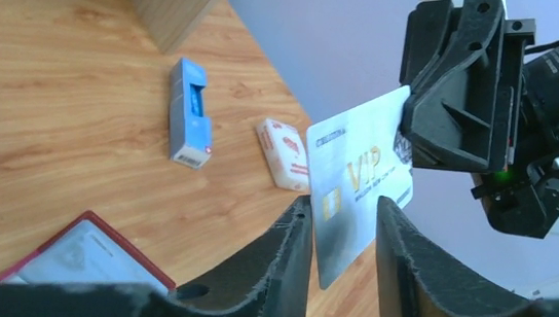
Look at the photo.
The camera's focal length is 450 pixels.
> Relative to the surface at <507, 191>, how far back does the surface at <4, 75> sit, in cm?
12.7 cm
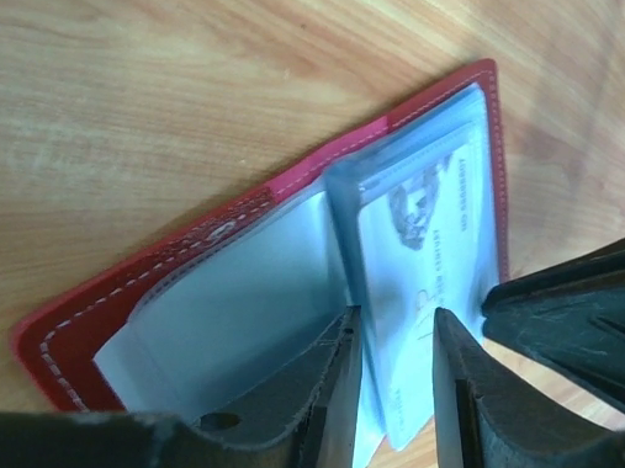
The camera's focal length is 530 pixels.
> Relative to the surface at <25, 91>, how far back does the surface at <529, 62> sit, in cm?
11.1 cm
